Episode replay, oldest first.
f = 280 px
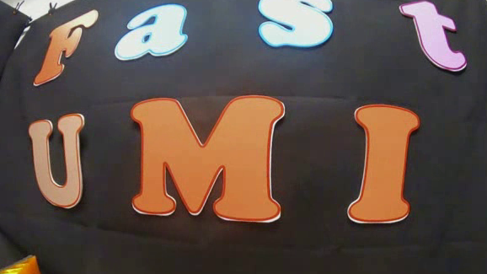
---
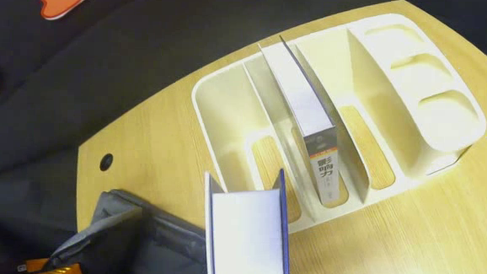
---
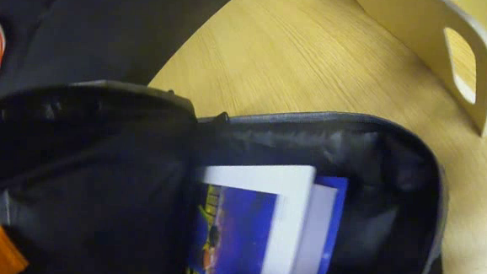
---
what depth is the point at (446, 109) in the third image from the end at 55.0 centimeters.
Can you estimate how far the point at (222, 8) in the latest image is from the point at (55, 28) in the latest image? Just about 34.4 centimeters.
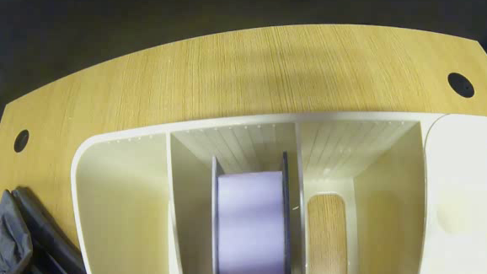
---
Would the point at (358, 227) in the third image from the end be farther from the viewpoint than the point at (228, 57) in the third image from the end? no
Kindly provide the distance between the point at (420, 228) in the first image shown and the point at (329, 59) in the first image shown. Close to 52.4 centimeters.
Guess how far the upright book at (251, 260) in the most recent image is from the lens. 11.3 centimeters.
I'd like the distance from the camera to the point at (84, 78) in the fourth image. 47.7 centimeters.
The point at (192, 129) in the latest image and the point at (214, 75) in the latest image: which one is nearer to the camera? The point at (192, 129) in the latest image, by the look of it.
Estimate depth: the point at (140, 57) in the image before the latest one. The depth is 57.8 centimeters.
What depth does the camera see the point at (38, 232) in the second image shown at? 73.5 centimeters or so.
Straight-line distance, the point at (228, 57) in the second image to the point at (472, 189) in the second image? 62.8 centimeters
